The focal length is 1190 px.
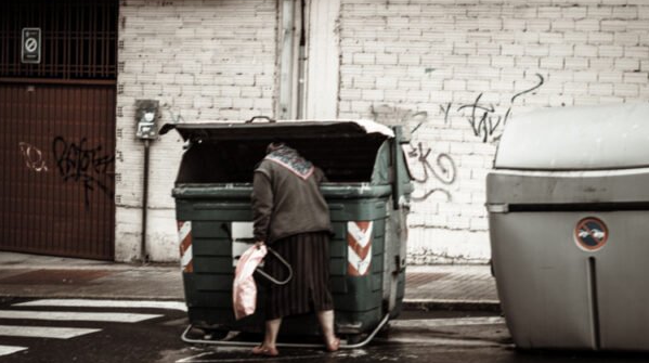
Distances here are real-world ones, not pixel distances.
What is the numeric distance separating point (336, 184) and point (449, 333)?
1.71 m

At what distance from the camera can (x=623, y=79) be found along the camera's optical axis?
13702 mm

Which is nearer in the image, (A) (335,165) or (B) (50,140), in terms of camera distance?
(A) (335,165)

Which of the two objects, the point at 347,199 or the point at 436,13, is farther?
the point at 436,13

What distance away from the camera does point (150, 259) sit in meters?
15.2

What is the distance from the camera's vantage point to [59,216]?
16.0 meters

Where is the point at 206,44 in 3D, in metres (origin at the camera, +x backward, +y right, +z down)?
(-15.00, -1.48, -1.72)

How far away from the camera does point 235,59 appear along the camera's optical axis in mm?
14908

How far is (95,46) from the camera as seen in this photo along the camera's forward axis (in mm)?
15759

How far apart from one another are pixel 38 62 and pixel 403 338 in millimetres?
8561

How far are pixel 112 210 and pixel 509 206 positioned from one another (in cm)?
859

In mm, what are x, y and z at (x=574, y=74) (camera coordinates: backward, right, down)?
(-13822, 2903, -1244)

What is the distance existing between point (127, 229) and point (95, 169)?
104 centimetres

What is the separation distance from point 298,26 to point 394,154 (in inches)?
227

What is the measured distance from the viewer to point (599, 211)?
7.76 metres

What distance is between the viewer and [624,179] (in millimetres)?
7645

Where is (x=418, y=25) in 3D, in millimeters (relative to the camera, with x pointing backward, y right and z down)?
(-14221, 1124, -1861)

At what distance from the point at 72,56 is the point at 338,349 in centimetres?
856

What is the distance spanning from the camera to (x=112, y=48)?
51.5 ft

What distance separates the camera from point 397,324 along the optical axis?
10.0 metres

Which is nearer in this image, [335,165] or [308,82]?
[335,165]
